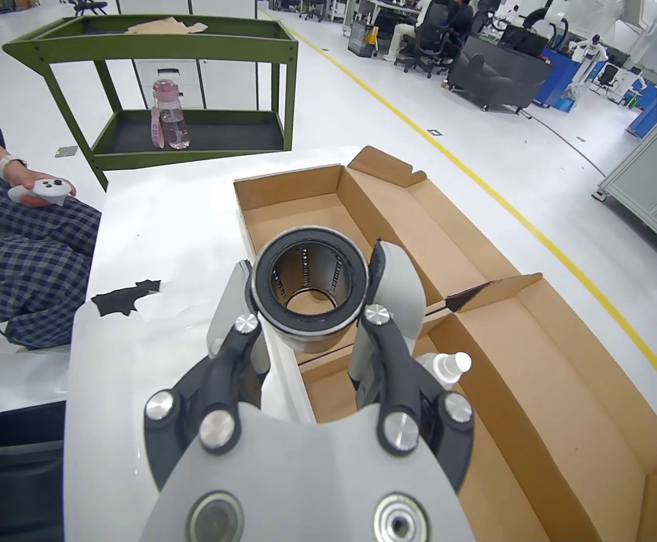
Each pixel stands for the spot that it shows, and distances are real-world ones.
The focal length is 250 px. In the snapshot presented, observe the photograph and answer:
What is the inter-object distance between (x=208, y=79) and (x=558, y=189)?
9.725ft

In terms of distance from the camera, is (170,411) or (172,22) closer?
(170,411)

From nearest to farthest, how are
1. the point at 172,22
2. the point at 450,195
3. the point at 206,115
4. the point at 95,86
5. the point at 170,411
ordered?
1. the point at 170,411
2. the point at 172,22
3. the point at 206,115
4. the point at 450,195
5. the point at 95,86

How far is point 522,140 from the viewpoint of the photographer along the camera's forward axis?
2.503m

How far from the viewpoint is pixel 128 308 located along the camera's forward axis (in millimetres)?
262

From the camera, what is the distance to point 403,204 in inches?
19.28

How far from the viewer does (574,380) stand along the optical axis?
32.7cm

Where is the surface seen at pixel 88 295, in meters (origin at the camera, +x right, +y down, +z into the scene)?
(-0.339, 0.046, 0.350)

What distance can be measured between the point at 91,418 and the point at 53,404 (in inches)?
16.19

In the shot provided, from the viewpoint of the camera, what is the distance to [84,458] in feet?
0.637

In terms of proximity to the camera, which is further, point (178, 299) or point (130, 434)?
point (178, 299)

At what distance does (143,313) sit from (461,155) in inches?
97.51

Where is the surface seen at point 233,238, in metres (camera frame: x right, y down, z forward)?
(-0.150, -0.044, 0.432)

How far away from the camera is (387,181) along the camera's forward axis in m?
0.540

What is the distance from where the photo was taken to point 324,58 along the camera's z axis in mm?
3311

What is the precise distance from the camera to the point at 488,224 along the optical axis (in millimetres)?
1496

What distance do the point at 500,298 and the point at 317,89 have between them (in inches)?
113.56

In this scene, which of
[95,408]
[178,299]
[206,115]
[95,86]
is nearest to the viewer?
[95,408]

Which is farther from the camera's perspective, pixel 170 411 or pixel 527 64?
pixel 527 64

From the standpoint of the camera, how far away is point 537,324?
384 mm

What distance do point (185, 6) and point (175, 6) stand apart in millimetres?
47

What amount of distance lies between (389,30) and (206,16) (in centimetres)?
445.7

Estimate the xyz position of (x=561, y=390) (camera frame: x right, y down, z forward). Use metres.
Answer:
(0.326, 0.169, 0.298)
